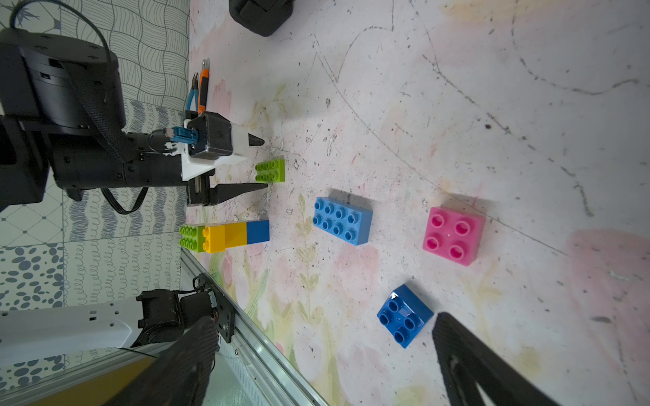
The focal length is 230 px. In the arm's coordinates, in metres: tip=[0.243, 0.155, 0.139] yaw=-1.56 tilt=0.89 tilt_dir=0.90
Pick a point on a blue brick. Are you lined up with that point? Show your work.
Blue brick: pixel (405, 315)
Where the gripper would land if lowered straight down: (432, 271)
Error right in the image ≈ -0.016 m
Error up in the image ≈ -0.033 m
Image right, in the arm's axes = (cos(yaw), sin(yaw)) = (cos(-1.56), sin(-1.56)) = (0.011, -1.000)
Image up, in the arm's axes = (-sin(yaw), cos(yaw)) = (1.000, 0.011)
Move = error right · image right + error up · image up = -0.016 · (0.011, -1.000) + (-0.033) · (1.000, 0.011) = (-0.033, 0.016) m
Target = tip + move = (0.243, 0.155) + (-0.033, 0.016) = (0.210, 0.171) m
Distance to move = √((-0.033)² + 0.016²) = 0.037 m
Lined up (within 0.02 m)? 0.037 ≥ 0.02, so no
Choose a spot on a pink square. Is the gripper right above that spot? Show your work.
Pink square: pixel (454, 230)
Where the gripper would land if lowered straight down: (432, 271)
Error right in the image ≈ 0.023 m
Error up in the image ≈ 0.035 m
Image right, in the arm's axes = (cos(yaw), sin(yaw)) = (cos(-1.56), sin(-1.56)) = (0.011, -1.000)
Image up, in the arm's axes = (-sin(yaw), cos(yaw)) = (1.000, 0.011)
Move = error right · image right + error up · image up = 0.023 · (0.011, -1.000) + 0.035 · (1.000, 0.011) = (0.035, -0.023) m
Target = tip + move = (0.243, 0.155) + (0.035, -0.023) = (0.278, 0.132) m
Distance to move = √(0.035² + (-0.023)²) = 0.042 m
Lined up (within 0.02 m)? 0.042 ≥ 0.02, so no
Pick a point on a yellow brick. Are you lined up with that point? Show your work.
Yellow brick: pixel (213, 231)
Where the gripper would land if lowered straight down: (432, 271)
Error right in the image ≈ -0.237 m
Error up in the image ≈ 0.020 m
Image right, in the arm's axes = (cos(yaw), sin(yaw)) = (cos(-1.56), sin(-1.56)) = (0.011, -1.000)
Image up, in the arm's axes = (-sin(yaw), cos(yaw)) = (1.000, 0.011)
Move = error right · image right + error up · image up = -0.237 · (0.011, -1.000) + 0.020 · (1.000, 0.011) = (0.017, 0.237) m
Target = tip + move = (0.243, 0.155) + (0.017, 0.237) = (0.260, 0.392) m
Distance to move = √(0.017² + 0.237²) = 0.238 m
Lined up (within 0.02 m)? 0.238 ≥ 0.02, so no
